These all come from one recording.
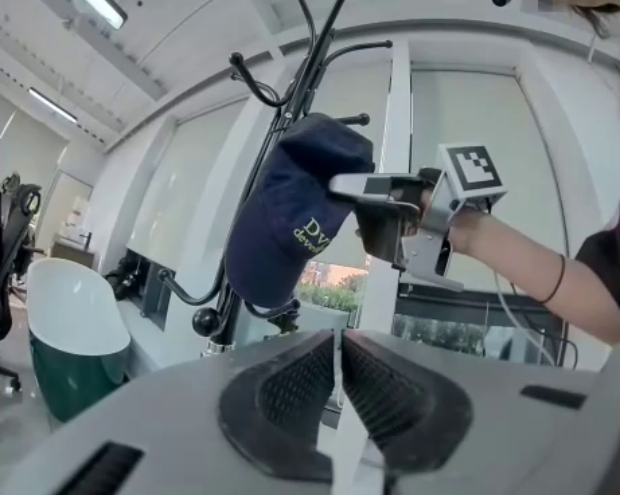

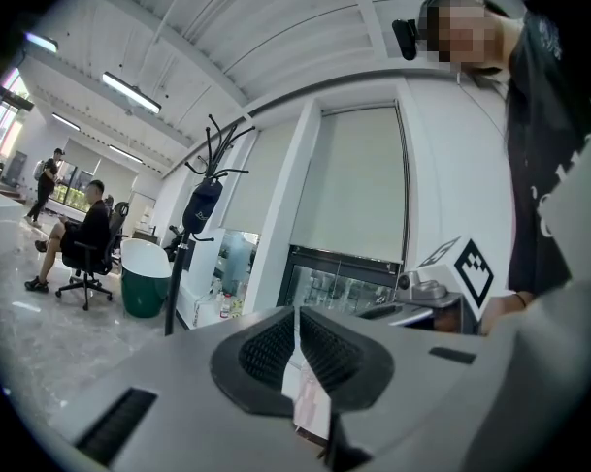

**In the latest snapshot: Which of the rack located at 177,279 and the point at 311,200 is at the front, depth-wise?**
The rack located at 177,279

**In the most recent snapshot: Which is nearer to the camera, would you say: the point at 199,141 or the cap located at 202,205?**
The cap located at 202,205

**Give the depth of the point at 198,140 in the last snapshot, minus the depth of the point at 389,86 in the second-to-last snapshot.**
1.402 m

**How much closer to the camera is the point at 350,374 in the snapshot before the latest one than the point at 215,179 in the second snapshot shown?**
0.575 m

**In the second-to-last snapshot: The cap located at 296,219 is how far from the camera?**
Roughly 0.222 m

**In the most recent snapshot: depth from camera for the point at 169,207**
Roughly 2.435 m

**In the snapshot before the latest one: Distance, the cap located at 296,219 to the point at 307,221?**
Roughly 0.012 m

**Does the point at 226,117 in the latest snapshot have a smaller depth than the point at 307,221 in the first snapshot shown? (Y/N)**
N

